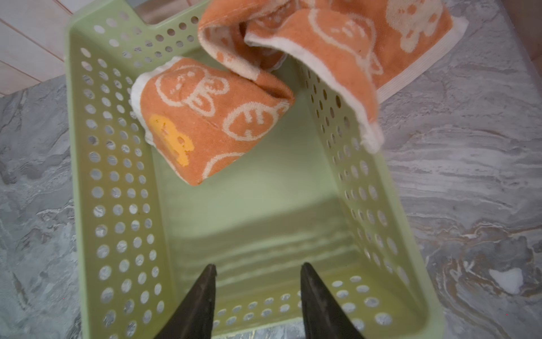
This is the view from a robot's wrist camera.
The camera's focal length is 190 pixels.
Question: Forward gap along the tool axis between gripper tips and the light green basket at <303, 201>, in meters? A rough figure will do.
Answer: Roughly 0.09 m.

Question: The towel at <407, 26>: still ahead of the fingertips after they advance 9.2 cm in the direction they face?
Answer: Yes.

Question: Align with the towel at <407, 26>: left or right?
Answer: That's right.

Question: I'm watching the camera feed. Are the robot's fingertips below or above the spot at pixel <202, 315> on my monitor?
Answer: The robot's fingertips appear above the spot at pixel <202, 315> in the image.

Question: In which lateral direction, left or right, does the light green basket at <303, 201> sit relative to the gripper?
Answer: Looks like right.

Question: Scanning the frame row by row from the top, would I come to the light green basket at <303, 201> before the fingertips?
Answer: Yes.

